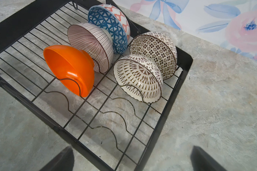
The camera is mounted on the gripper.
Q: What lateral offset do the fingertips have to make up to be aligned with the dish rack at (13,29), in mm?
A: 283 to the left
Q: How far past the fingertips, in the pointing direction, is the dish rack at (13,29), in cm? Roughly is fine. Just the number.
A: 26
